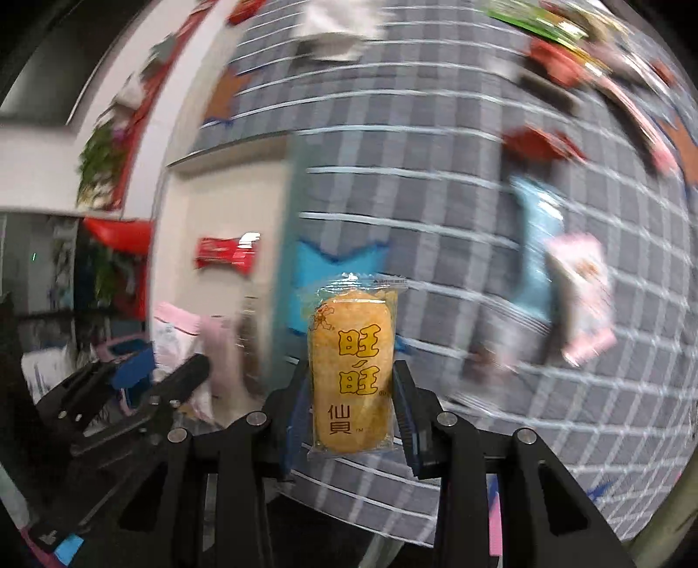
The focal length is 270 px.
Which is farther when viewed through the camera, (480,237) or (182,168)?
(182,168)

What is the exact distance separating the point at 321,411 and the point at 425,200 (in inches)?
6.94

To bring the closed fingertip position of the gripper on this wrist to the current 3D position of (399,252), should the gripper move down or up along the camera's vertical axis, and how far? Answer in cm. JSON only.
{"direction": "up", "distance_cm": 7.2}

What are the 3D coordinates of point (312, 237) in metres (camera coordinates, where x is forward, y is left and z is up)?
(0.232, 0.032, 0.052)

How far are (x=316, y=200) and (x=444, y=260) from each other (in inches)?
4.88

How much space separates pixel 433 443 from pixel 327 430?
0.052 meters

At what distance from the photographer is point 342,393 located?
3.94 inches

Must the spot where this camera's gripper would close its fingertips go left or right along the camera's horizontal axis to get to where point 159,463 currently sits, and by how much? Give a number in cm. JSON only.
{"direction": "left", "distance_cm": 5.7}

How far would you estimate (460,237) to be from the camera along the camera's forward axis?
0.627ft

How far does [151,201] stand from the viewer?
1.183m

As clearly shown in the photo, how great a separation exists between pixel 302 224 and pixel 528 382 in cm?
23.5

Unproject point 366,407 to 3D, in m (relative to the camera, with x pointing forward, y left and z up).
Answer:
(0.101, -0.008, -0.045)

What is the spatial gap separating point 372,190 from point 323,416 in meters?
0.184

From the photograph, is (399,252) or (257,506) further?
(399,252)

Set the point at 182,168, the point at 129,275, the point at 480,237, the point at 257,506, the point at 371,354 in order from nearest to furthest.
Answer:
the point at 257,506 < the point at 371,354 < the point at 480,237 < the point at 182,168 < the point at 129,275

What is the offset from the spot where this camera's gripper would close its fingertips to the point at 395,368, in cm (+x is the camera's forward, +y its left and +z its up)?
(-2.3, -1.9, 0.6)

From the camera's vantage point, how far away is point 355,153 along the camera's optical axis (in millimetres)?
221

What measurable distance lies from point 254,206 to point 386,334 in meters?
0.224

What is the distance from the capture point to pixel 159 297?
286mm

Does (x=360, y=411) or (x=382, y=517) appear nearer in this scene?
(x=360, y=411)

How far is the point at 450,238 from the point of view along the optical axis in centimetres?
19.4

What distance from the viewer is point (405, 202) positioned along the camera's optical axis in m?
0.207

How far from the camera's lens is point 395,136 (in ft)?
0.682

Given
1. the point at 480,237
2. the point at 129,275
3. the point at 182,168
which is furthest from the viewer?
the point at 129,275

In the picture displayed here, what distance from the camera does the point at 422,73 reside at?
0.632 feet

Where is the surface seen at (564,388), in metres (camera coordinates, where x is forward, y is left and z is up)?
(0.152, -0.176, -0.075)

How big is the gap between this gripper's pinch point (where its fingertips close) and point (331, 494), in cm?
20.2
